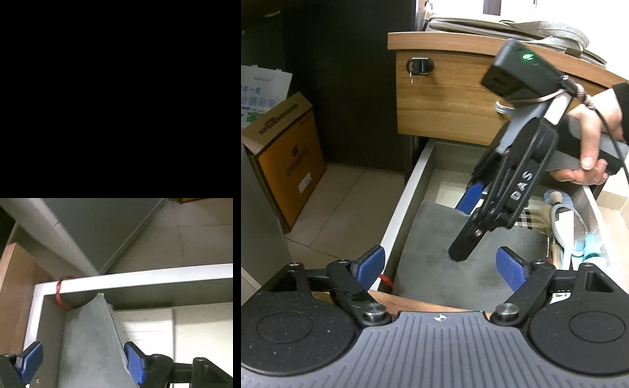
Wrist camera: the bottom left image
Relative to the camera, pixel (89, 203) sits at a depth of 0.38 m.
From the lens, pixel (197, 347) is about 0.22 m away.
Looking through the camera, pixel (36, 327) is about 0.21 m away.
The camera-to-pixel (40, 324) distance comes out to 0.21 m.
